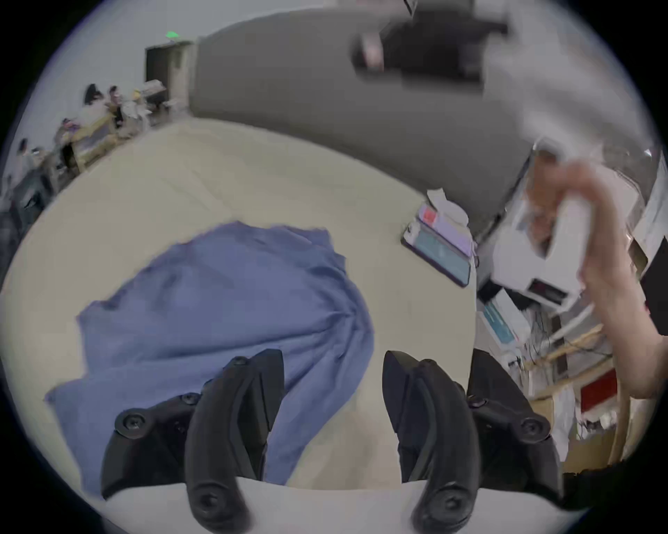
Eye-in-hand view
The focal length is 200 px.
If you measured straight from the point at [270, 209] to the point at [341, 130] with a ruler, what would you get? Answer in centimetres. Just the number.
37.9
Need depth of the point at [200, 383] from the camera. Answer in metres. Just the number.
0.151
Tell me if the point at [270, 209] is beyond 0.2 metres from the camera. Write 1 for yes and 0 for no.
1
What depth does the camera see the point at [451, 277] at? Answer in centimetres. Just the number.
32.7
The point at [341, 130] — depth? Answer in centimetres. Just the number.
50.5
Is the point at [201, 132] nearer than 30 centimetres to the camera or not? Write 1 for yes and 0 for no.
0
